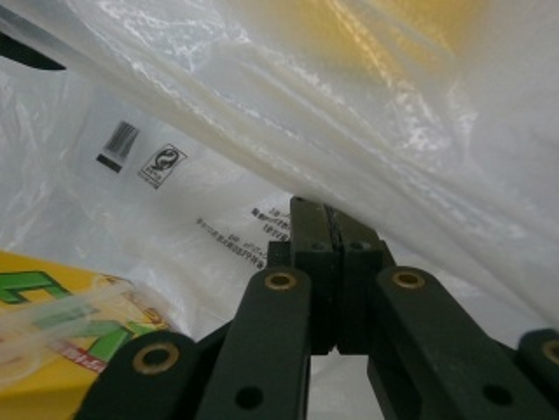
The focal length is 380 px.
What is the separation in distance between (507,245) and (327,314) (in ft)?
0.26

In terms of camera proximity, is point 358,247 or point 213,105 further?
point 213,105

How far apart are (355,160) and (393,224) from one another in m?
0.03

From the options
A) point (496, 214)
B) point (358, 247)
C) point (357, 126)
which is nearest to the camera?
point (358, 247)

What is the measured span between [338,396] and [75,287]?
10.4 cm

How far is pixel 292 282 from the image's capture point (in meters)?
0.07

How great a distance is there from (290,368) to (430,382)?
20 millimetres

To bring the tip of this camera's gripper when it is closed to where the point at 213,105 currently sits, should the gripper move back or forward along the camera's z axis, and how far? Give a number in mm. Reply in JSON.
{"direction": "forward", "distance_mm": 54}

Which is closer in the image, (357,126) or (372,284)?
(372,284)

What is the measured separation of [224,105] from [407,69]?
7.6cm

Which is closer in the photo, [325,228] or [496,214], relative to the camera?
[325,228]

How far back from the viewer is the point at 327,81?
0.15 metres

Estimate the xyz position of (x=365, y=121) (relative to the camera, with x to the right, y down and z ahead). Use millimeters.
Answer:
(34, -35, 149)

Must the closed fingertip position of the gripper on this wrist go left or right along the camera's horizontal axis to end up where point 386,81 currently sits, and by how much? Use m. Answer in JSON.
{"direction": "right", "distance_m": 0.027}

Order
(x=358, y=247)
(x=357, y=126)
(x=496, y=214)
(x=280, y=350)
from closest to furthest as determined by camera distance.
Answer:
(x=280, y=350) < (x=358, y=247) < (x=496, y=214) < (x=357, y=126)

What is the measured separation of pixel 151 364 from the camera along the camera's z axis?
57 millimetres

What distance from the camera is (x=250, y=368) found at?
0.05 metres

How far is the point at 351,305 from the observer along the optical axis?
0.08 metres

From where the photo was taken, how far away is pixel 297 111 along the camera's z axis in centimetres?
15.7

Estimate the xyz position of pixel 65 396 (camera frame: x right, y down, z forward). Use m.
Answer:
(-0.055, 0.048, 0.101)

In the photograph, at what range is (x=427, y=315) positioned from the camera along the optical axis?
0.06 metres

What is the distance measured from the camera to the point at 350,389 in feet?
0.46

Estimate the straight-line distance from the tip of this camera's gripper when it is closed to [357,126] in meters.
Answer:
0.06

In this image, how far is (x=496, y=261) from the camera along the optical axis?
0.12 meters

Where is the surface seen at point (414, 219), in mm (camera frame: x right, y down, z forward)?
(52, 4, 142)

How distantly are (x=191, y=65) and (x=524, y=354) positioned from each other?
15.9cm

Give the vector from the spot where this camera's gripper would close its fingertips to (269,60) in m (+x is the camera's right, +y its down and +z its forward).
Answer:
(-0.019, -0.070, 0.049)
